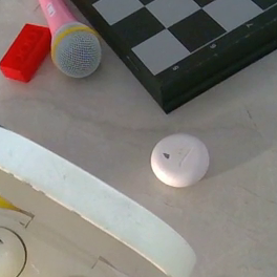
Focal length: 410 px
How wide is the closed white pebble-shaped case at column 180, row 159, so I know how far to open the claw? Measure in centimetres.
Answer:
about 5 cm
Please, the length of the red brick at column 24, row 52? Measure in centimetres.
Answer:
about 7 cm
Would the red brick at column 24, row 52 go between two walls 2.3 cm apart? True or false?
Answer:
false
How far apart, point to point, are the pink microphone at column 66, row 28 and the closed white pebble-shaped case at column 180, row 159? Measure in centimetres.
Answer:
about 18 cm
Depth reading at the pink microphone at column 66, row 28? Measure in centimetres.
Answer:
about 41 cm
